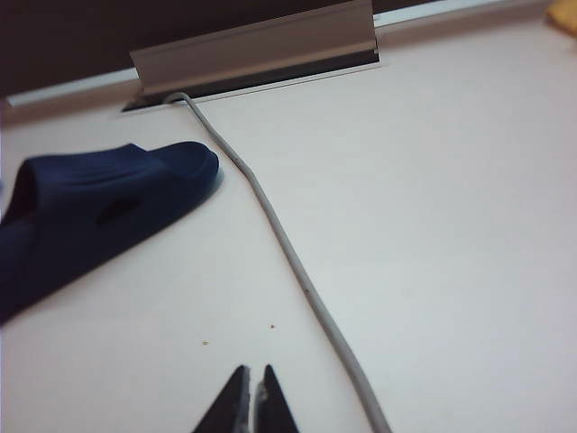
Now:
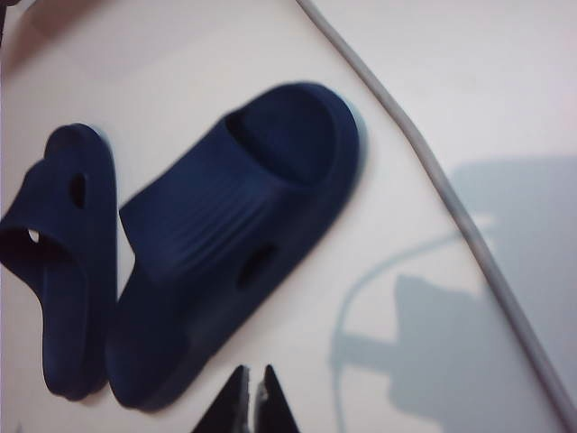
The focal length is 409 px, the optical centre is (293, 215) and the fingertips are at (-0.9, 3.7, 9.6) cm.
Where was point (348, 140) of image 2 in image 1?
[211, 163]
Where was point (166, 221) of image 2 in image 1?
[64, 164]
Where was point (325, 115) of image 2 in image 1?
[201, 151]
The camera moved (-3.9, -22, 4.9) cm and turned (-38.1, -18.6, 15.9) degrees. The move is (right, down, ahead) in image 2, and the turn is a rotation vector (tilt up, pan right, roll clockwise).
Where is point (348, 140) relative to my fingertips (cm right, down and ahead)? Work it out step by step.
Match in image 1: (211, 163)
Lens distortion: small
Without the rotation = (211, 163) rotated by (38.1, 18.6, -15.9) degrees = (280, -173)
Disparity in y = -173 - 140 = -313 px
Pixels from centre = -173 - 215 = -388 px
Depth = (focal length * move down - pixels from centre * move ahead) / disparity = (409 * (-22) - (-388) * 4.9) / (-313) = (-8998 - (-1901.2)) / (-313) = -7096.8 / (-313) = 22.7 cm
Right of the camera = (x - centre x) * depth / focal length = (348 - 293) * 22.7 / 409 = 3.1 cm
Down from the camera = (y - centre y) * depth / focal length = (140 - 215) * 22.7 / 409 = -4.2 cm
From the fingertips = (right, down, depth) - fingertips = (3.1, -4.2, 22.7) - (-0.9, 3.7, 9.6) = (4.0, -7.9, 13.1) cm
Between the fingers? no
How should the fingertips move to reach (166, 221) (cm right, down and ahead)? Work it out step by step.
Match in image 1: (64, 164)
Lens distortion: small
Without the rotation = (64, 164) rotated by (38.1, 18.6, -15.9) degrees = (130, -87)
Disparity in y = -87 - 221 = -308 px
Pixels from centre = -87 - 215 = -302 px
Depth = (focal length * move down - pixels from centre * move ahead) / disparity = (409 * (-22) - (-302) * 4.9) / (-308) = (-8998 - (-1479.8)) / (-308) = -7518.2 / (-308) = 24.4 cm
Right of the camera = (x - centre x) * depth / focal length = (166 - 293) * 24.4 / 409 = -7.6 cm
Down from the camera = (y - centre y) * depth / focal length = (221 - 215) * 24.4 / 409 = 0.4 cm
From the fingertips = (right, down, depth) - fingertips = (-7.6, 0.4, 24.4) - (-0.9, 3.7, 9.6) = (-6.7, -3.3, 14.8) cm
Between the fingers? no
